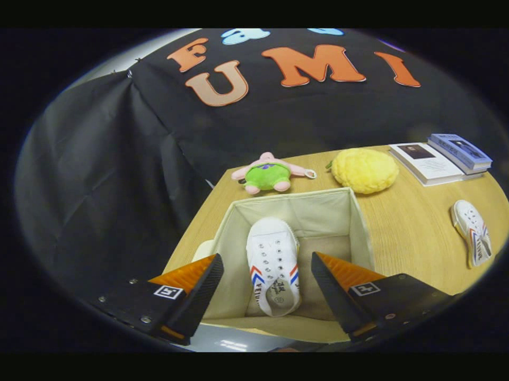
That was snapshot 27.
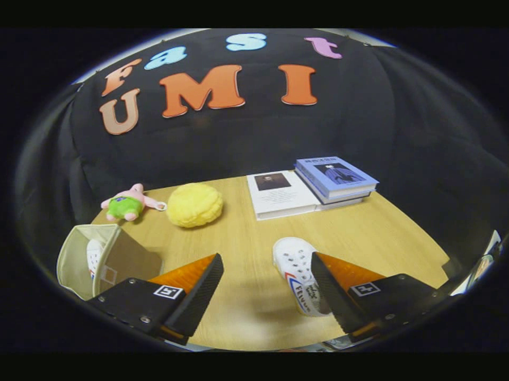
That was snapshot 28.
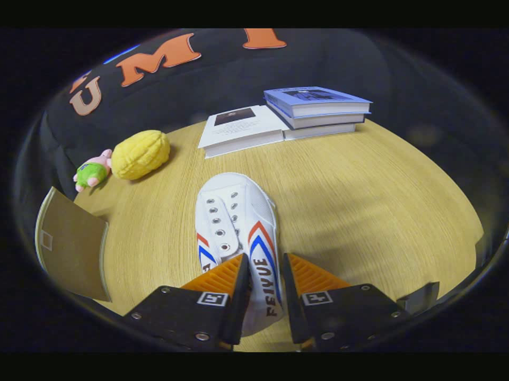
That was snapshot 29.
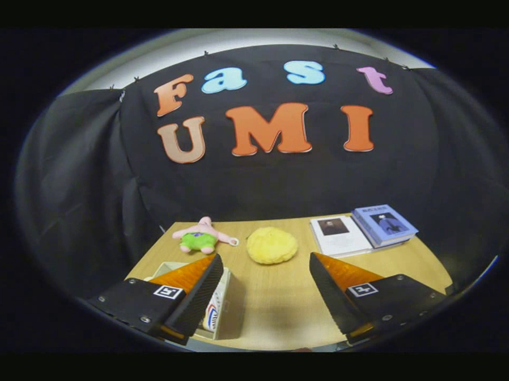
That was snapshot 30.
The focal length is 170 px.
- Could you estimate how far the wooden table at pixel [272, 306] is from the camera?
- around 34.1 cm
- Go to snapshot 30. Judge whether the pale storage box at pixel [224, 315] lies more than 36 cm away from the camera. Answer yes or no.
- no
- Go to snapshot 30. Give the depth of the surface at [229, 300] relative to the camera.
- around 26.9 cm
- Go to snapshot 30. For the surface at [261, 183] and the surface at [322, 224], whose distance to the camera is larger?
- the surface at [261, 183]
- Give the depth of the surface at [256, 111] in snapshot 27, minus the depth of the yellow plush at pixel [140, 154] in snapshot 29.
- 39.7 cm
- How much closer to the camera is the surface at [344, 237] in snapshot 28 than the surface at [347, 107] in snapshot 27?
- 21.3 cm
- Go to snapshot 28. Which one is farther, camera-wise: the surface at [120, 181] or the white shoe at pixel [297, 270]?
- the surface at [120, 181]
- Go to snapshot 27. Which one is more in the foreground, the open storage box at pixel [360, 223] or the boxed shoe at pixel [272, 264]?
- the open storage box
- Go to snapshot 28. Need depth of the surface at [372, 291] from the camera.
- around 5.9 cm
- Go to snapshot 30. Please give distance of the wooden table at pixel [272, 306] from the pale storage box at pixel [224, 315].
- around 17.1 cm
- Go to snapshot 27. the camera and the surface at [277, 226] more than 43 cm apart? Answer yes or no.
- no
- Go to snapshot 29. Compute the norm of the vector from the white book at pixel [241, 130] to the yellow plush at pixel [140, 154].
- around 21.3 cm
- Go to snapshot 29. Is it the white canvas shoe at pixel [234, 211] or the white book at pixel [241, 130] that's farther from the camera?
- the white book
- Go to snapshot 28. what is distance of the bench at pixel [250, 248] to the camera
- around 35.3 cm
